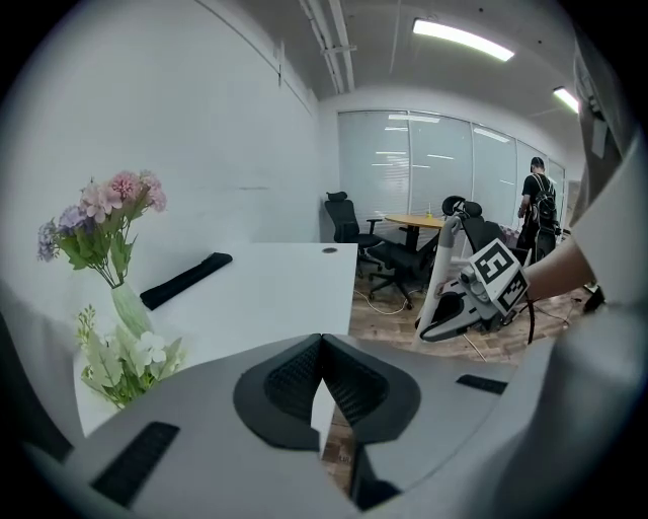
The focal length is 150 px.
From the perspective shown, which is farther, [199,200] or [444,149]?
[444,149]

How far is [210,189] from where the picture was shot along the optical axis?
0.546 m

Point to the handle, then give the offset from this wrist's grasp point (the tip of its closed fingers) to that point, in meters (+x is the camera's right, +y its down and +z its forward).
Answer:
(441, 272), offset (0.167, -0.035, 0.079)

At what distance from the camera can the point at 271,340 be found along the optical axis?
236mm

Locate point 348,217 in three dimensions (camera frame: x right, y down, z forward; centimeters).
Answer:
(41.2, -65.3, 227.7)

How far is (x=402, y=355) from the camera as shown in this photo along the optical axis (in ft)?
0.217

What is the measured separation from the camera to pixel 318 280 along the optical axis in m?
0.422

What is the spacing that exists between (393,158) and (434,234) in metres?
1.376

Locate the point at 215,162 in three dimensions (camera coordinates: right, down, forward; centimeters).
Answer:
(-48.5, -44.3, 54.1)

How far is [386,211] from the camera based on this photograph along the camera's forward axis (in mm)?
2310

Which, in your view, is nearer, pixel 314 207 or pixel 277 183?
pixel 277 183

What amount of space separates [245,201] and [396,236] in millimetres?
2277

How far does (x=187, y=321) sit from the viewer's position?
262mm

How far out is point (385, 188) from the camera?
2.182 m

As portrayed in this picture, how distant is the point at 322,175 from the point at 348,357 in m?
2.625

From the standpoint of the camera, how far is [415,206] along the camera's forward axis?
215.4cm

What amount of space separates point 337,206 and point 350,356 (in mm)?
2331

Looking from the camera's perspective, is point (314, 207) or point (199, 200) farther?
point (314, 207)
